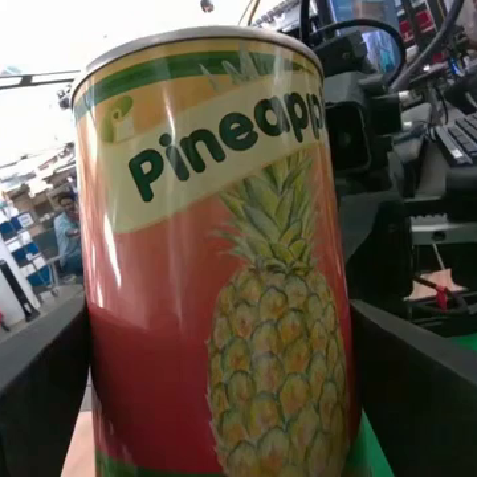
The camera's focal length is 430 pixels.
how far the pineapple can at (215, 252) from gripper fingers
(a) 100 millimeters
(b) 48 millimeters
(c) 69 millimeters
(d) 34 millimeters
(d)
